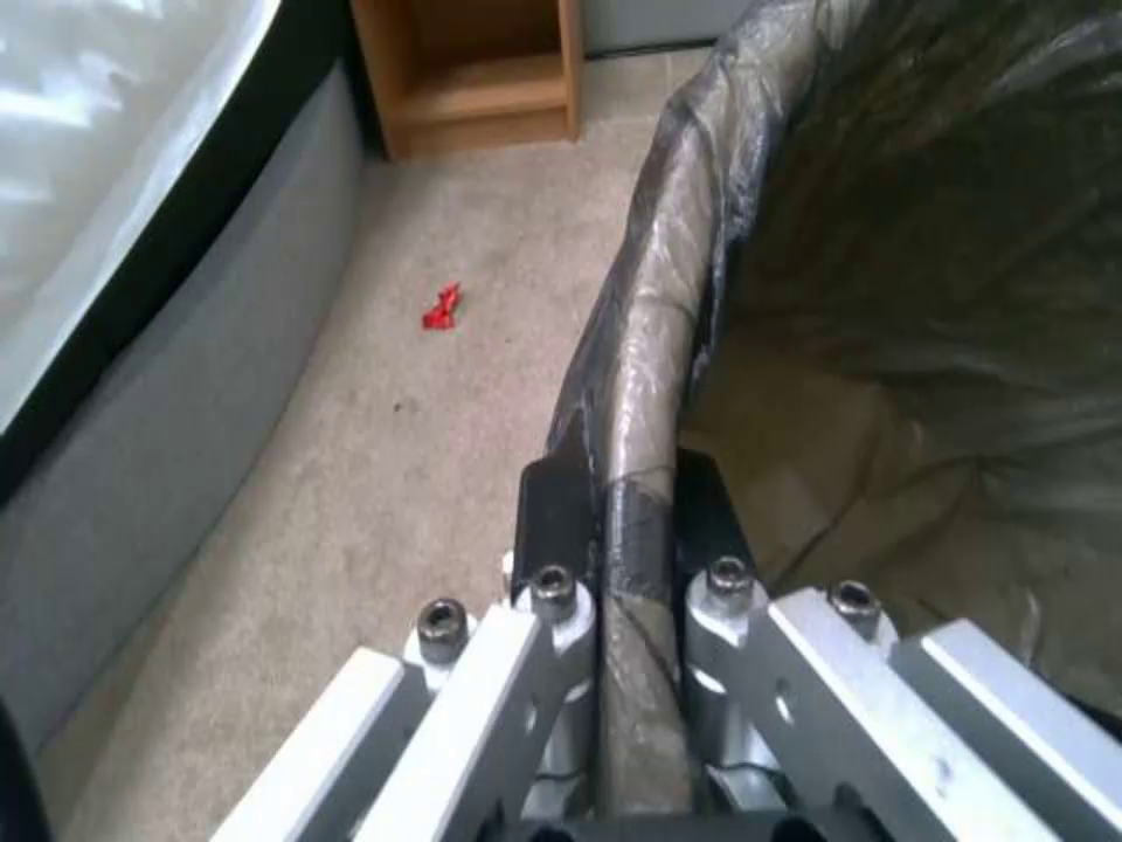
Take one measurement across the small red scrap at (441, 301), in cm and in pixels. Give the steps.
Real size ≈ 6.2 cm
Edge pixels: (436, 329), (445, 286)
Size in pixels = √((445 − 436)² + (329 − 286)²) = 44 px
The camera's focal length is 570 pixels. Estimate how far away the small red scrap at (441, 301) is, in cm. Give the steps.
Distance from the camera = focal length × real size / size in pixels = 570 × 6.2 / 44 = 80.3 cm
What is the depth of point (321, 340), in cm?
83.9
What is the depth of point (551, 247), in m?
0.922
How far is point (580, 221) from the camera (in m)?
0.954
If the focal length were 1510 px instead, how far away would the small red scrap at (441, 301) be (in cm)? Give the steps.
Distance from the camera = focal length × real size / size in pixels = 1510 × 6.2 / 44 = 212.8 cm
